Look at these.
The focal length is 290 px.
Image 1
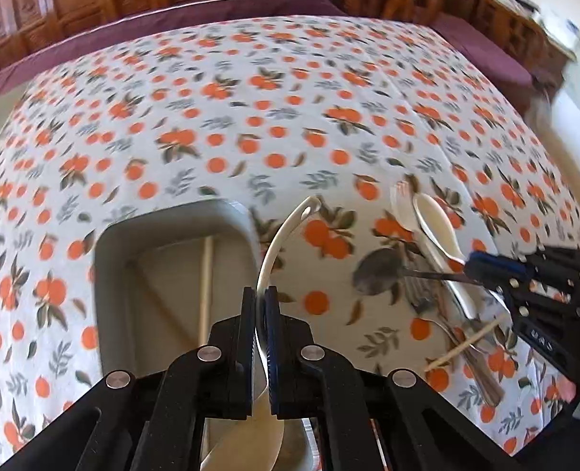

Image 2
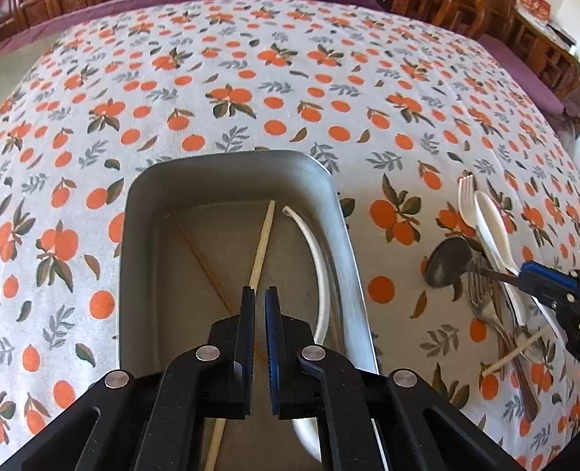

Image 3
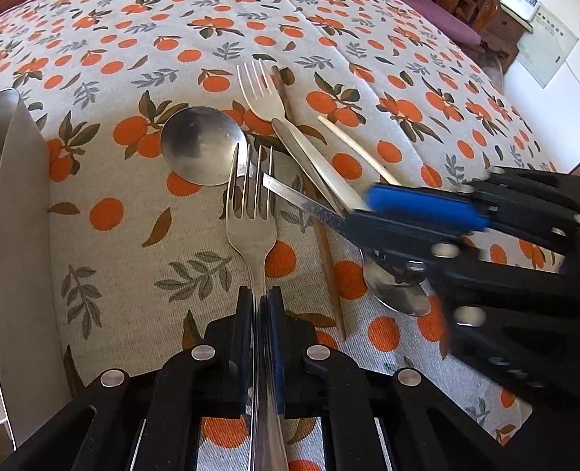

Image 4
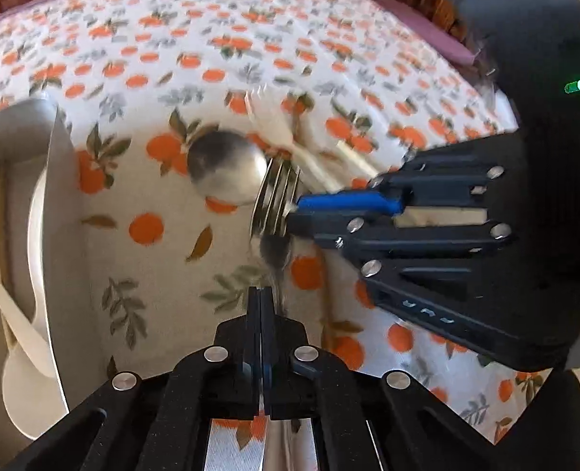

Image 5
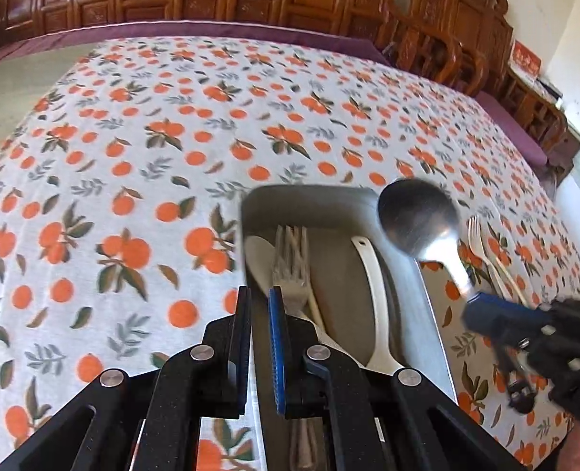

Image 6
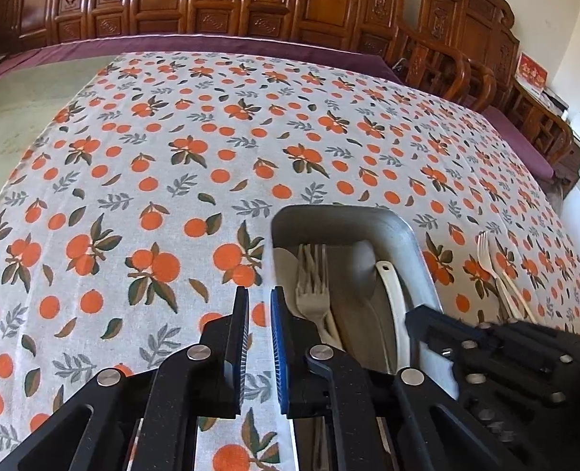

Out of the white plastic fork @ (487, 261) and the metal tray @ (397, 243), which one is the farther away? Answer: white plastic fork
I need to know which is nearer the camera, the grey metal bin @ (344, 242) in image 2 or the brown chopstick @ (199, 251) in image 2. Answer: grey metal bin
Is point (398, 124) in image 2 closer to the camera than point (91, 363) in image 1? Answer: no
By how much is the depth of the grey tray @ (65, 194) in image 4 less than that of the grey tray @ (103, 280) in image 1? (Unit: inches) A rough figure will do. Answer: 3
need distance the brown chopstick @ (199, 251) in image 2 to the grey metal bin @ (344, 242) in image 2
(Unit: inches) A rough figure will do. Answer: 4
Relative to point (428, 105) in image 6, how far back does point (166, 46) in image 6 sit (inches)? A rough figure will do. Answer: 9
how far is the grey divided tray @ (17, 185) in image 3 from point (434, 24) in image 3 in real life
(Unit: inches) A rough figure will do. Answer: 44
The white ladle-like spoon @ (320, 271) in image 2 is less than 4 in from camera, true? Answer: no
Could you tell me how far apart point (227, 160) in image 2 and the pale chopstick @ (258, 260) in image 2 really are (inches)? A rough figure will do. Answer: 3
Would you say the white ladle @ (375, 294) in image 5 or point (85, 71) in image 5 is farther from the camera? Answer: point (85, 71) in image 5
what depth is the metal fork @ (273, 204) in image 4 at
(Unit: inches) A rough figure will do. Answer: 7
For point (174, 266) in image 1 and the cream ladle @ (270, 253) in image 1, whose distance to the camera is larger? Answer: point (174, 266) in image 1
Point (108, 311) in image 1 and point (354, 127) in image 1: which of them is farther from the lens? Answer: point (354, 127) in image 1
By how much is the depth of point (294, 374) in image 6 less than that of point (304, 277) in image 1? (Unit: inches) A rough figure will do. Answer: 7
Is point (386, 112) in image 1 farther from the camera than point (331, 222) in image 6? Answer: yes
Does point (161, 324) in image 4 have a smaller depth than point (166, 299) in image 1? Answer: yes
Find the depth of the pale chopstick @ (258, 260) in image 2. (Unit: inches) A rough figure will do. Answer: 8
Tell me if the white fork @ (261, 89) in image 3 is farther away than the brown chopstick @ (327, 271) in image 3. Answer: yes
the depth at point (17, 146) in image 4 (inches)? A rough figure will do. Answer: 5
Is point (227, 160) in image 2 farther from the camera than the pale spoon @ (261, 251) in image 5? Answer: no
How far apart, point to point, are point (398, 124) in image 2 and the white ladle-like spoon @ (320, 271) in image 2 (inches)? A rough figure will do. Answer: 8
